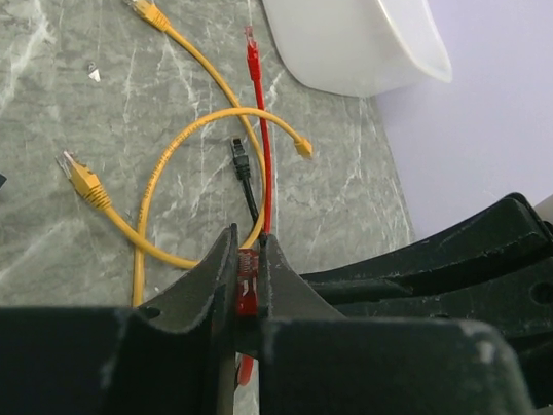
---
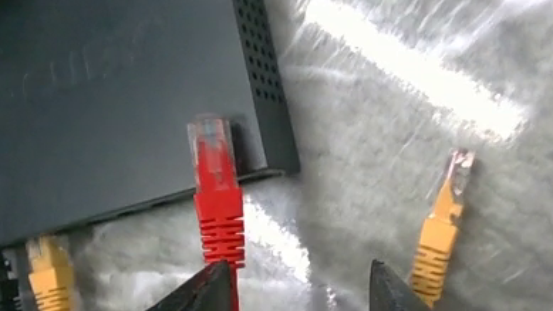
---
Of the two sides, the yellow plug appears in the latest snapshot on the left.
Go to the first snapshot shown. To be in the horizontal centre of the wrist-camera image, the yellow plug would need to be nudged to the right.
